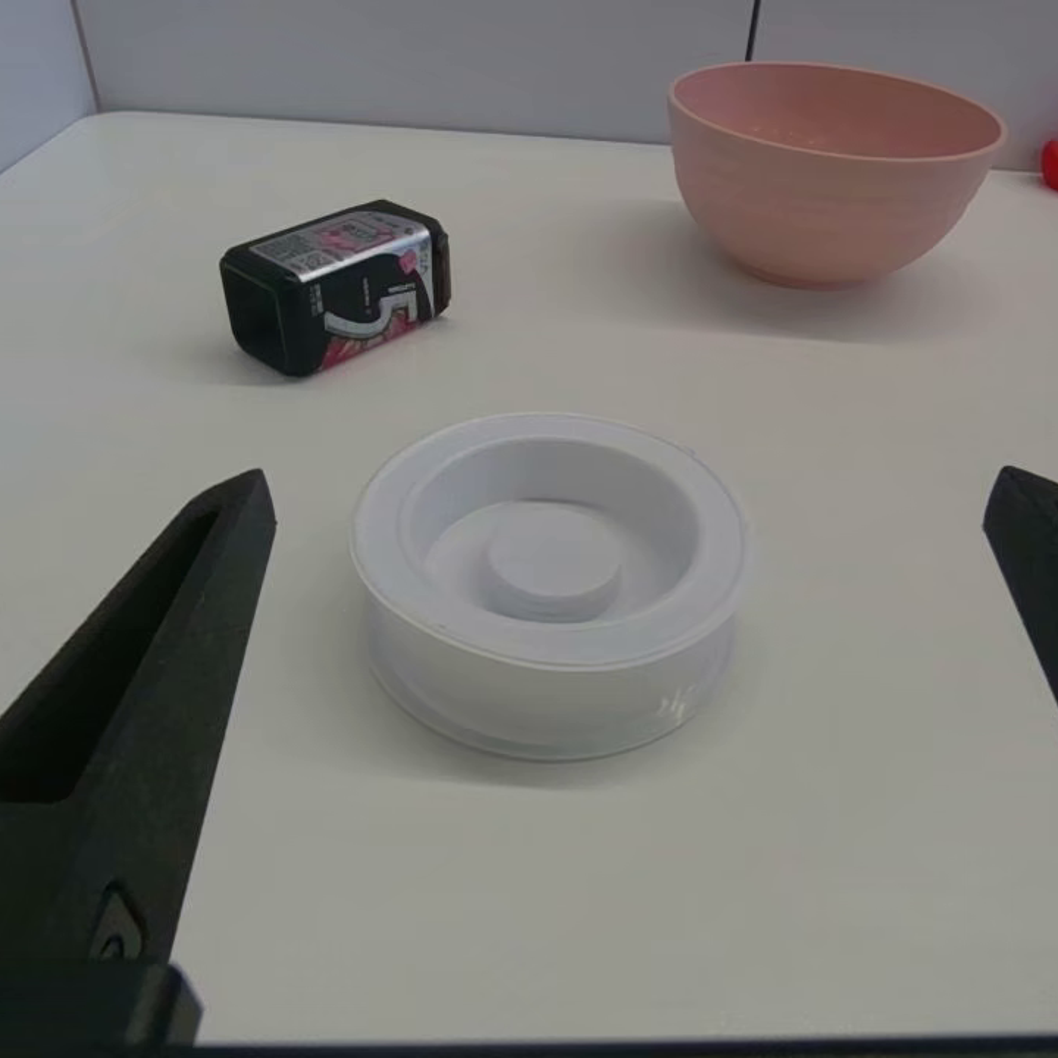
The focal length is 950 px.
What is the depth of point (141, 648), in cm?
9.0
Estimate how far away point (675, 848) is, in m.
0.213
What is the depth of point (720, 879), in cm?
20.7
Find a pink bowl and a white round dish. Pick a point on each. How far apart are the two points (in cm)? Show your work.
Pink bowl: at (873, 200), depth ≈ 37.7 cm
White round dish: at (553, 556), depth ≈ 25.9 cm
Offset in the image plane ≈ 18.8 cm
Depth offset = 37.7 - 25.9 = 11.8 cm
Straight-line distance = √(offset in the image plane² + depth offset²) = √(18.8² + 11.8²) = 22.2 cm
